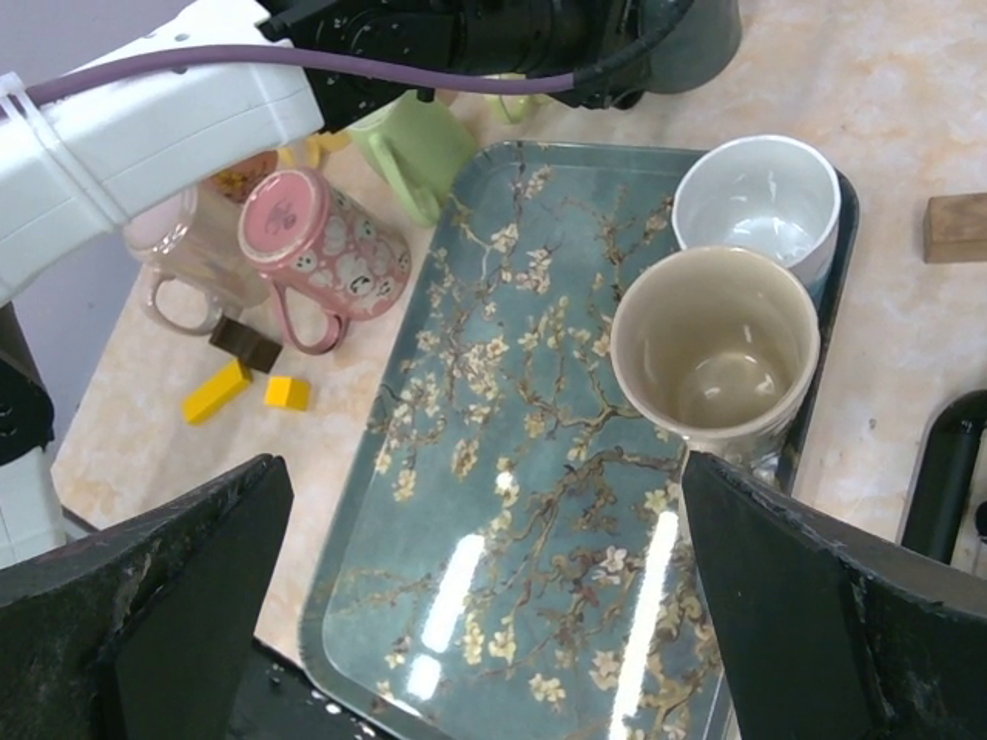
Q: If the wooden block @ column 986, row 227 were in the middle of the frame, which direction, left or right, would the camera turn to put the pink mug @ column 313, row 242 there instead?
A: left
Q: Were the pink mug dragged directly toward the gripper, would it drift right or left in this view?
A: right
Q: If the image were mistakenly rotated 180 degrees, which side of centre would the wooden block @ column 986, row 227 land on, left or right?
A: left
